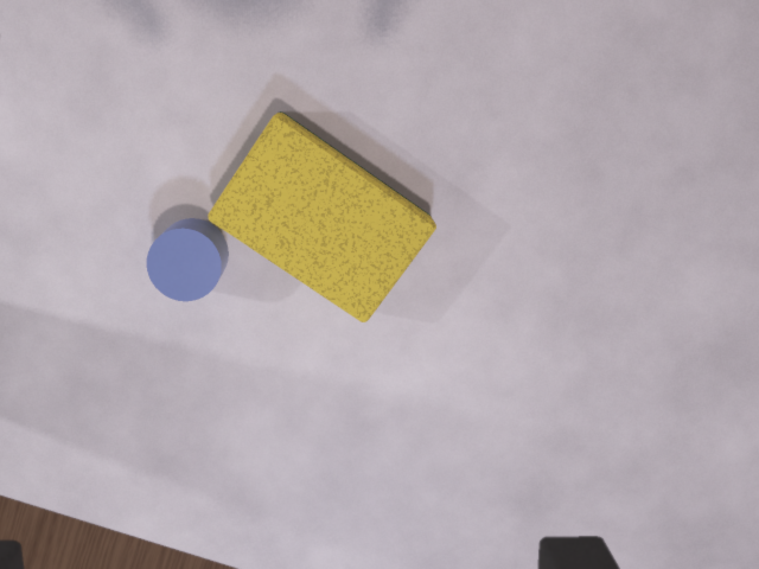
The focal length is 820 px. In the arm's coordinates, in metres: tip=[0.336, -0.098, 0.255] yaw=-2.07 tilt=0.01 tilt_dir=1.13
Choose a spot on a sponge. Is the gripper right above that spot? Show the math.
Sponge: at (321, 217)
Going straight down, the gripper lands at: (319, 230)
Gap right in the image ~ 0.001 m
Gap up in the image ~ 0.006 m
Image right, in the arm's axes = (cos(yaw), sin(yaw)) = (cos(-2.07), sin(-2.07)) = (-0.479, -0.878)
Image up, in the arm's axes = (-sin(yaw), cos(yaw)) = (0.878, -0.479)
Move = gap right * image right + gap up * image up = 0.001 * (-0.479, -0.878) + 0.006 * (0.878, -0.479) = (0.005, -0.004) m
New position = tip + move = (0.336, -0.098) + (0.005, -0.004) = (0.341, -0.102) m
Distance to move = sqrt(0.005**2 + (-0.004)**2) = 0.006 m
Lined up (within 0.02 m)? 0.006 < 0.02, so yes
